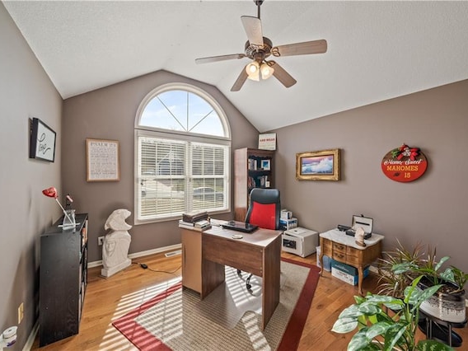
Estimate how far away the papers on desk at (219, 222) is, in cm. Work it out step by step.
Edges: (209, 220), (227, 222)
True size ≈ 21.9 cm
Size in pixels = √((227 − 209)² + (222 − 220)²) = 18 px
Focal length ≈ 200 px
Depth = focal length × true size / size in pixels = 200 × 21.9 / 18 = 243.3 cm
